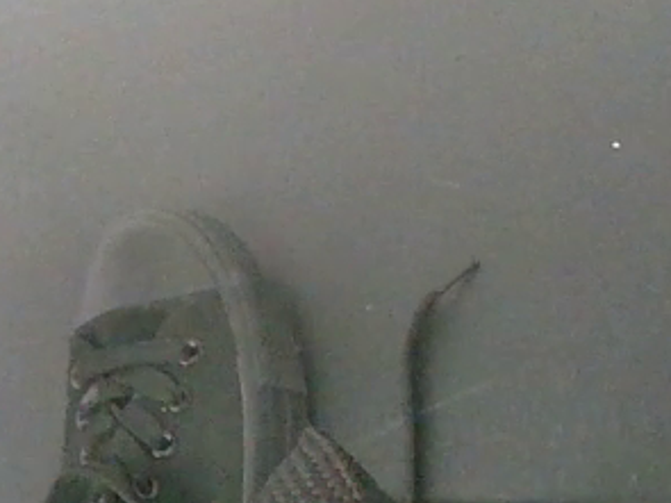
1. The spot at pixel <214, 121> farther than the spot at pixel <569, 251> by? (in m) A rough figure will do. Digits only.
0.12
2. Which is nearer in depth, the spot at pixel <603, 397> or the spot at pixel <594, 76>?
spot at pixel <603, 397>
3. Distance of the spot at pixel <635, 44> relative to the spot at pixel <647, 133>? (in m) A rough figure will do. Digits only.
0.04
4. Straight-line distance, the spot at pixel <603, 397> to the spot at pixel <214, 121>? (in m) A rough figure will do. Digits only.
0.23
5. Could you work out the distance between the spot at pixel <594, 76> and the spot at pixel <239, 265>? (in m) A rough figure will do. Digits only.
0.15
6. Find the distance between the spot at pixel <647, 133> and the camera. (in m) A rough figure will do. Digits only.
0.30
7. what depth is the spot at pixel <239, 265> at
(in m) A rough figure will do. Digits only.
0.31
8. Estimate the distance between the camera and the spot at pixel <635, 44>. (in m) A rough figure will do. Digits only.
0.32
